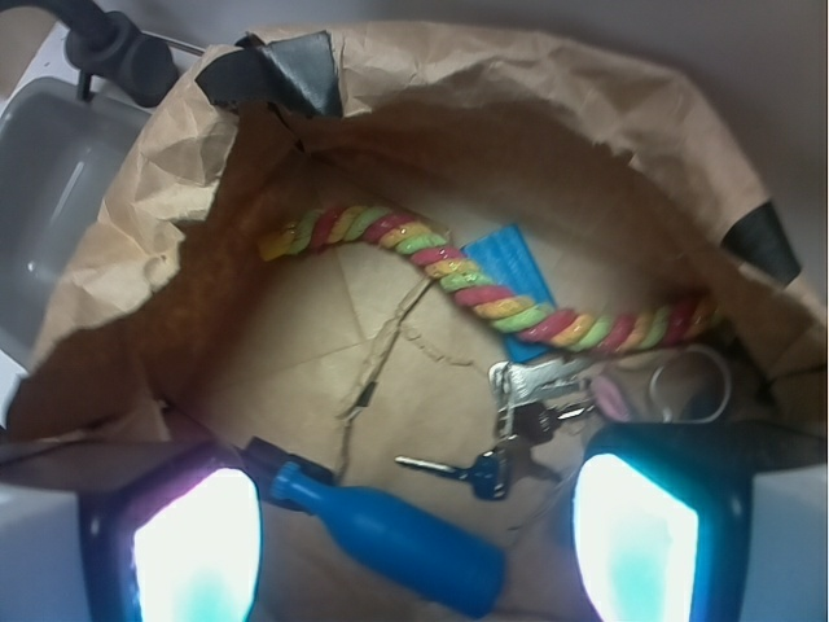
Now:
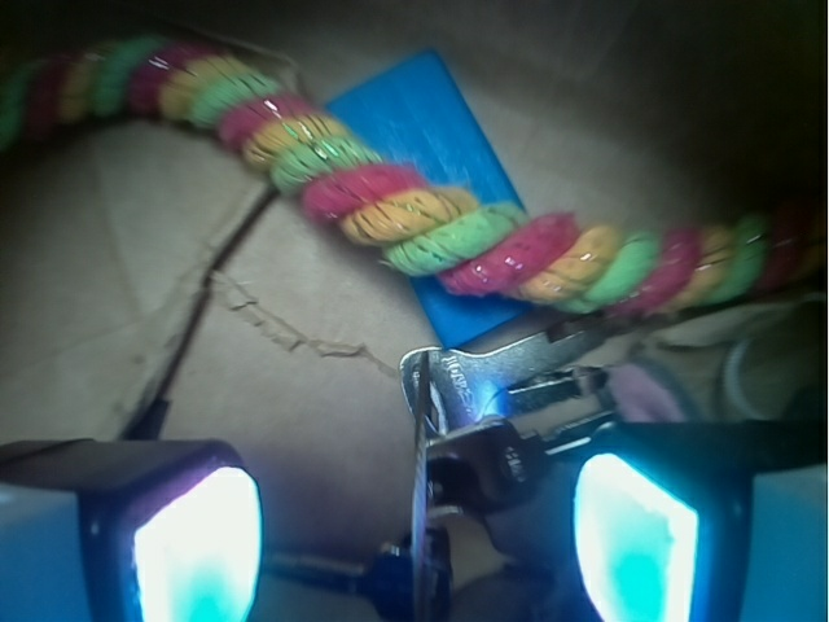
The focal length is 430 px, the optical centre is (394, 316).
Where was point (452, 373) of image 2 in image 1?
[515, 376]
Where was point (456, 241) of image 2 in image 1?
[523, 320]
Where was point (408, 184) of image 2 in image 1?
[505, 295]
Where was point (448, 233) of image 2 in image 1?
[521, 317]
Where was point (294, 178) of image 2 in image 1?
[454, 287]
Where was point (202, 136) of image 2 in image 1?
[397, 254]
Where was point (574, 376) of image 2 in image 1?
[576, 382]
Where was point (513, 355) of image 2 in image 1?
[545, 369]
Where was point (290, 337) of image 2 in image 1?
[437, 354]
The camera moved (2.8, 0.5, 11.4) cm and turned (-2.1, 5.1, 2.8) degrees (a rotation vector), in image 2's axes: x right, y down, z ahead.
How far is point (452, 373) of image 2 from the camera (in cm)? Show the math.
Match in image 1: (515, 376)
Lens distortion: small
Without the rotation = (515, 376) rotated by (2.1, -5.1, -2.8) degrees = (477, 354)
Disparity in x = 477 − 452 = 25 px
Pixels from centre = 477 − 394 = 83 px
Depth = (focal length × move right − pixels from centre × move ahead) / disparity = (430 × 2.8 − 83 × 11.4) / 25 = (1204 − 946.2) / 25 = 257.8 / 25 = 10.3 cm
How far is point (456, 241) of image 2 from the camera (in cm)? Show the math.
Match in image 1: (523, 320)
Lens distortion: small
Without the rotation = (523, 320) rotated by (2.1, -5.1, -2.8) degrees = (482, 299)
Disparity in y = 299 − 241 = 58 px
Pixels from centre = 299 − 316 = -17 px
Depth = (focal length × move down − pixels from centre × move ahead) / disparity = (430 × 0.5 − (-17) × 11.4) / 58 = (215 − (-193.8)) / 58 = 408.8 / 58 = 7.0 cm
